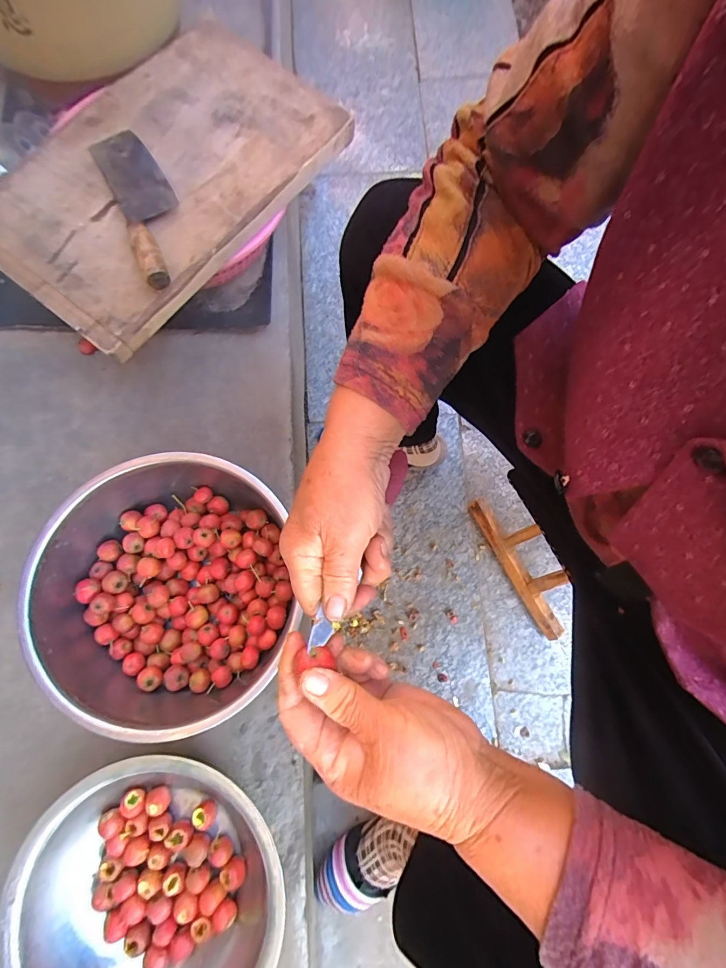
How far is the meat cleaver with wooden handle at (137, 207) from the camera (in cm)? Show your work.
Edge pixels: (107, 138), (169, 284)
True size ≈ 18.8 cm
Apparent size = √((169 - 107)² + (284 - 138)²) = 159 px
Focal length ≈ 400 px
Distance from the camera = focal length × true size / apparent size = 400 × 18.8 / 159 = 47.3 cm
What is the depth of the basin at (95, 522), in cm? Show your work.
Edge pixels: (162, 452), (162, 744)
True size ≈ 34.2 cm
Apparent size = 744 - 452 = 292 px
Distance from the camera = focal length × true size / apparent size = 400 × 34.2 / 292 = 46.8 cm
